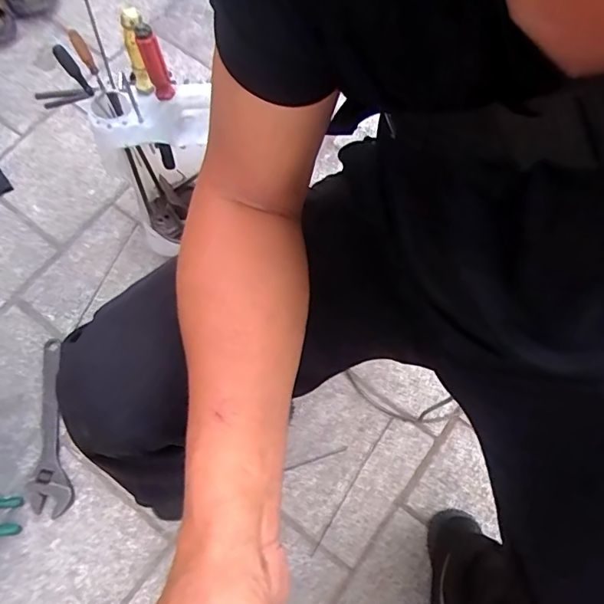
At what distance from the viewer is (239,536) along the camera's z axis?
27.7cm

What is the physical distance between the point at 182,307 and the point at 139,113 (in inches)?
16.88

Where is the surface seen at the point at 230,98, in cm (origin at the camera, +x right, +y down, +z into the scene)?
(-4.5, -12.6, 31.8)

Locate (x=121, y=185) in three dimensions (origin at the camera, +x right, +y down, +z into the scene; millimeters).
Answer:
(-356, -230, 1008)

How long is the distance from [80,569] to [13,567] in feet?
0.329

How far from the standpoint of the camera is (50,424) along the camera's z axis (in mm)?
853

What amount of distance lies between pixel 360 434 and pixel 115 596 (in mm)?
456

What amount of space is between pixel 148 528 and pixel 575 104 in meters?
0.843

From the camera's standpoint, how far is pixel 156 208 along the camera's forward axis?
37.06 inches

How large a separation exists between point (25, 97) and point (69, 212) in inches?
12.05

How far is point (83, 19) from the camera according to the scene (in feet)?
3.715

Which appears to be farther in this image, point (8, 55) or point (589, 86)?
point (8, 55)

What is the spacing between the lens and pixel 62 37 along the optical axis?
3.681 feet

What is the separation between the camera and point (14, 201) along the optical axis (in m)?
0.992

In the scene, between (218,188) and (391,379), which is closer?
(218,188)

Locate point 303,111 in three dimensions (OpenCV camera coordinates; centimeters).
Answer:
(0.1, -11.7, 31.5)

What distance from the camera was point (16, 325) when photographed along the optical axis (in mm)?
914

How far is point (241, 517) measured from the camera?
0.933 ft

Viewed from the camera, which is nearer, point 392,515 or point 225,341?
point 225,341

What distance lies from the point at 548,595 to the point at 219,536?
282 mm

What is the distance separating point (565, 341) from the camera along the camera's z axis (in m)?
0.354

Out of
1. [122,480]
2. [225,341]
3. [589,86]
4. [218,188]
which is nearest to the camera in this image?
[589,86]

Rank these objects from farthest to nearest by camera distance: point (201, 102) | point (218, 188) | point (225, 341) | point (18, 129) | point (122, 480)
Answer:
point (18, 129) > point (201, 102) > point (122, 480) > point (218, 188) > point (225, 341)
